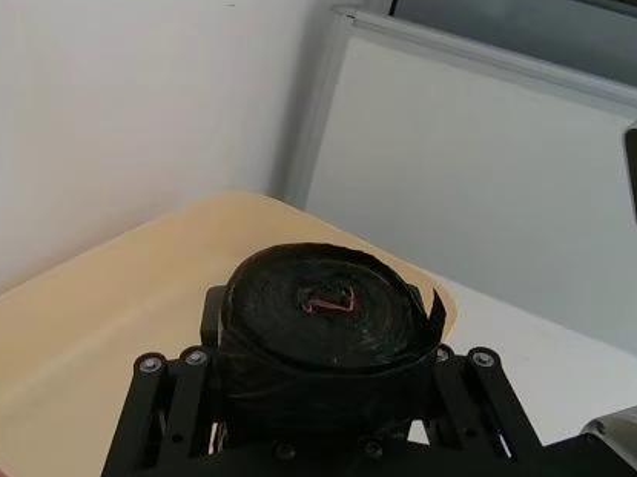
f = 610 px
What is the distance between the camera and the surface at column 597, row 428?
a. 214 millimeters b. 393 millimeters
a.
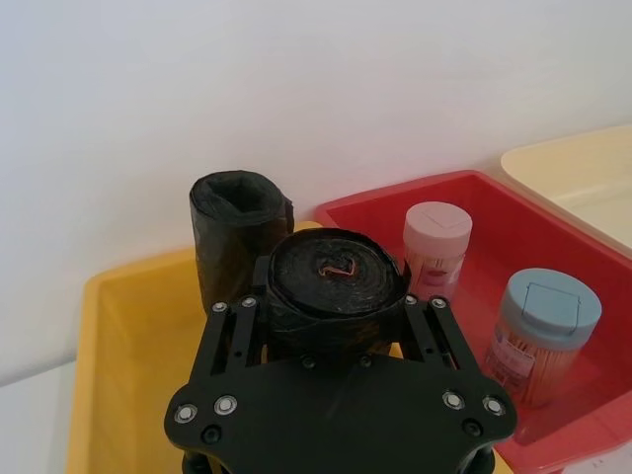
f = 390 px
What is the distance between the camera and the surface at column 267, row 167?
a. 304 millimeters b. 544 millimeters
a.
